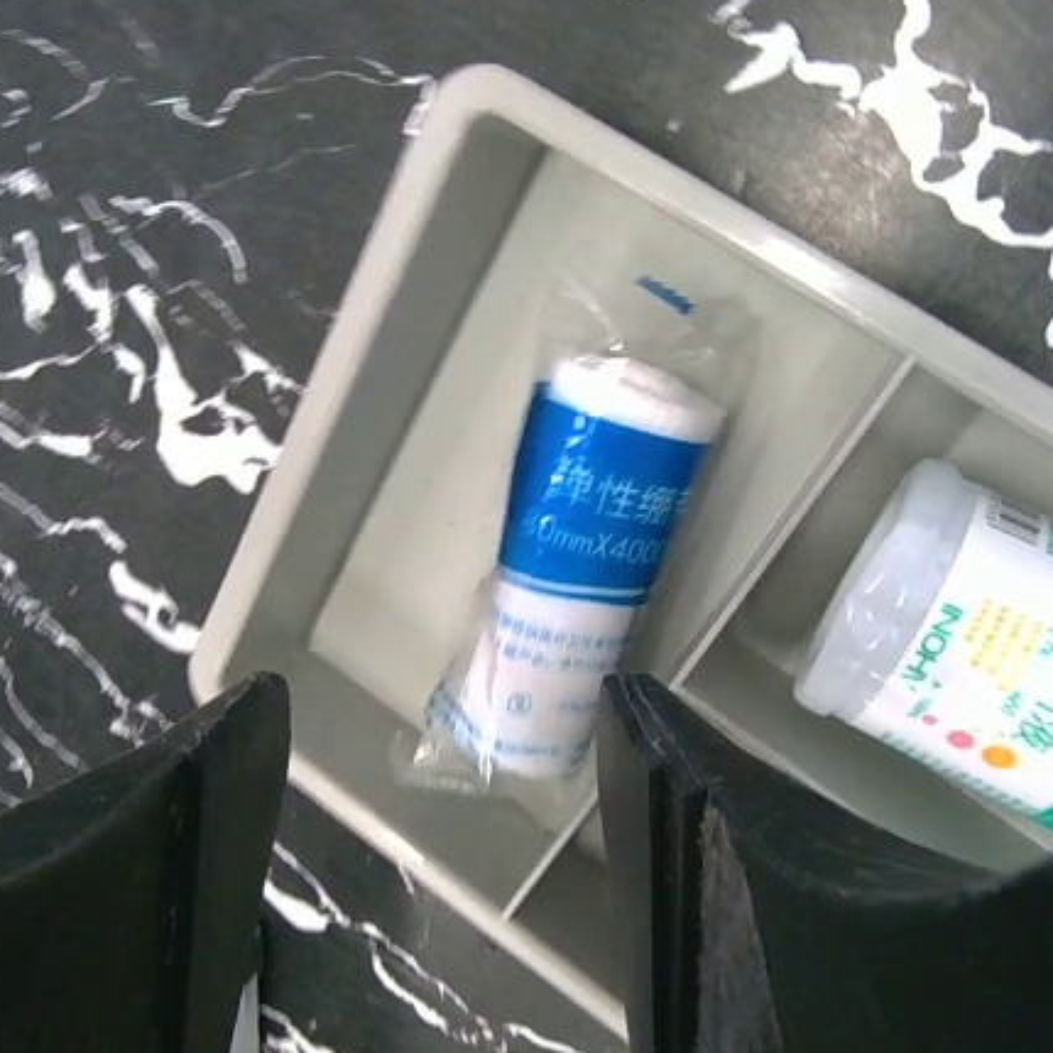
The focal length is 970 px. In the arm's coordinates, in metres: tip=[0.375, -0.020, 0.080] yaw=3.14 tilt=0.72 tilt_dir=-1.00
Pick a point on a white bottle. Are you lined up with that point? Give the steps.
White bottle: pixel (1032, 684)
Spot straight below the gripper: (522, 627)
Offset right in the image ≈ 0.082 m
Offset up in the image ≈ 0.007 m (as if seen from straight overhead; perspective puts the point's pixel below the landing spot)
Image right, in the arm's axes = (cos(yaw), sin(yaw)) = (cos(3.14), sin(3.14)) = (-1.000, 0.002)
Image up, in the arm's axes = (-sin(yaw), cos(yaw)) = (-0.002, -1.000)
Move = offset right × image right + offset up × image up = 0.082 × (-1.000, 0.002) + 0.007 × (-0.002, -1.000) = (-0.082, -0.007) m
New position = tip + move = (0.375, -0.020) + (-0.082, -0.007) = (0.293, -0.027) m
Distance to move = √((-0.082)² + (-0.007)²) = 0.082 m
Lined up (within 0.02 m)? 0.082 ≥ 0.02, so no
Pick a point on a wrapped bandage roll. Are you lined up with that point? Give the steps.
Wrapped bandage roll: pixel (579, 574)
Spot straight below the gripper: (522, 627)
Offset right in the image ≈ 0.010 m
Offset up in the image ≈ 0.011 m
Image right, in the arm's axes = (cos(yaw), sin(yaw)) = (cos(3.14), sin(3.14)) = (-1.000, 0.002)
Image up, in the arm's axes = (-sin(yaw), cos(yaw)) = (-0.002, -1.000)
Move = offset right × image right + offset up × image up = 0.010 × (-1.000, 0.002) + 0.011 × (-0.002, -1.000) = (-0.010, -0.011) m
New position = tip + move = (0.375, -0.020) + (-0.010, -0.011) = (0.365, -0.031) m
Distance to move = √((-0.010)² + (-0.011)²) = 0.015 m
Lined up (within 0.02 m)? 0.015 < 0.02, so yes
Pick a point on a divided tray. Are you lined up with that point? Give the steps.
Divided tray: pixel (348, 402)
Spot straight below the gripper: (522, 627)
Offset right in the image ≈ -0.037 m
Offset up in the image ≈ 0.039 m
Image right, in the arm's axes = (cos(yaw), sin(yaw)) = (cos(3.14), sin(3.14)) = (-1.000, 0.002)
Image up, in the arm's axes = (-sin(yaw), cos(yaw)) = (-0.002, -1.000)
Move = offset right × image right + offset up × image up = -0.037 × (-1.000, 0.002) + 0.039 × (-0.002, -1.000) = (0.037, -0.039) m
New position = tip + move = (0.375, -0.020) + (0.037, -0.039) = (0.412, -0.059) m
Distance to move = √(0.037² + (-0.039)²) = 0.054 m
Lined up (within 0.02 m)? 0.054 ≥ 0.02, so no
